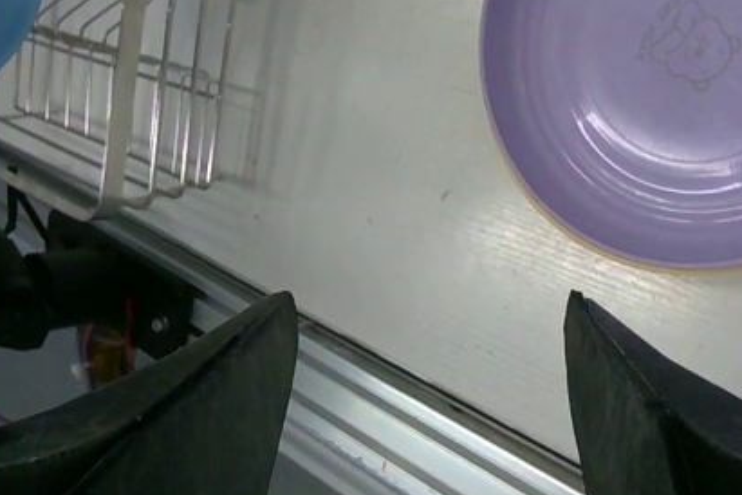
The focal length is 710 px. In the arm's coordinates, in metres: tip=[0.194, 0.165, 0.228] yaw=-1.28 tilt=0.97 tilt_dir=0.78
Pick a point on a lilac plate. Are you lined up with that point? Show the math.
Lilac plate: pixel (724, 8)
Where the gripper would land if lowered straight down: (697, 241)
Offset right in the image ≈ 0.010 m
Offset up in the image ≈ 0.099 m
Image right, in the arm's axes = (cos(yaw), sin(yaw)) = (cos(-1.28), sin(-1.28)) = (0.287, -0.958)
Image up, in the arm's axes = (-sin(yaw), cos(yaw)) = (0.958, 0.287)
Move = offset right × image right + offset up × image up = 0.010 × (0.287, -0.958) + 0.099 × (0.958, 0.287) = (0.098, 0.019) m
New position = tip + move = (0.194, 0.165) + (0.098, 0.019) = (0.292, 0.184) m
Length of the move = √(0.098² + 0.019²) = 0.100 m
Lined up (within 0.02 m)? 0.100 ≥ 0.02, so no
